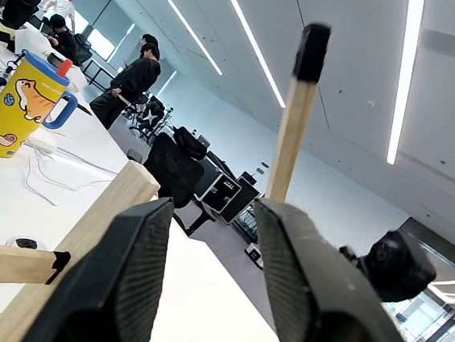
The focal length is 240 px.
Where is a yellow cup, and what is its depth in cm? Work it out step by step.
Position in the image: (36, 88)
Opposite edges: (1, 157), (56, 72)
Size in the image = √((56 − 1)² + (157 − 72)²) = 101 px
True size ≈ 20.8 cm
Depth = focal length × true size ÷ size in the image = 240 × 20.8 ÷ 101 = 49.4 cm
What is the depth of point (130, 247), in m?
0.062
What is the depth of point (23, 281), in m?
0.180
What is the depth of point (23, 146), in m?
0.603
